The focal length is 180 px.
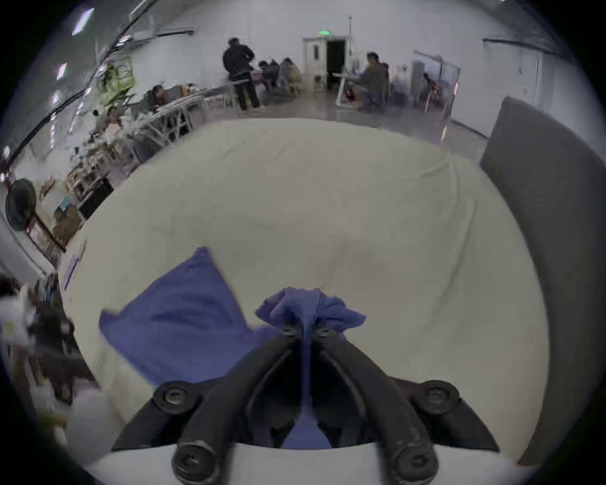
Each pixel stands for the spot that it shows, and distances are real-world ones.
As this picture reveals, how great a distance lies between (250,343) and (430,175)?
794 mm

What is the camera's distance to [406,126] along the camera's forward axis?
9.924 ft

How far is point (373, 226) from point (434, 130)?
5.067 meters

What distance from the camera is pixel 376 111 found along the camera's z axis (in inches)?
134.69

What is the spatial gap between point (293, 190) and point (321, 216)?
5.10 inches

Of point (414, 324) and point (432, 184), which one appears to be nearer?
point (414, 324)

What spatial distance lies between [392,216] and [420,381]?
0.379 m

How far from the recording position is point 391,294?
306 millimetres

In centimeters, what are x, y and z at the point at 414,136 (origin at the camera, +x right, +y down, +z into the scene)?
(200.4, -190.2, 254.8)

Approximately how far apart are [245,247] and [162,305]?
0.210 meters

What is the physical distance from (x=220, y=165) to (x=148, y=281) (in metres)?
0.502

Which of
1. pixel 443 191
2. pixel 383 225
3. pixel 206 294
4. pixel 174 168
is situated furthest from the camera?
pixel 174 168

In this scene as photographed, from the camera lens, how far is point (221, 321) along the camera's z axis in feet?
0.835

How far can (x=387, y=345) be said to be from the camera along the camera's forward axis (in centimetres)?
25.0

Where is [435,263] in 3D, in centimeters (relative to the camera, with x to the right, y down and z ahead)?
(29.7, 4.8, 34.1)

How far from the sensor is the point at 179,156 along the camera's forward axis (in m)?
0.763

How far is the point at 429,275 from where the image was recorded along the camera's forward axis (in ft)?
1.062

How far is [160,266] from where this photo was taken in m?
0.348

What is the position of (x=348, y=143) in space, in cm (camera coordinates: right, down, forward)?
(20.6, -45.1, 74.1)

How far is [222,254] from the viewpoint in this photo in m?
0.369

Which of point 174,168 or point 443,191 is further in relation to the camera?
point 174,168

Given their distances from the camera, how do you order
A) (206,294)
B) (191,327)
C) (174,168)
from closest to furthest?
(191,327) < (206,294) < (174,168)

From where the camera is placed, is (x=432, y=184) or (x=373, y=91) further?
(x=373, y=91)
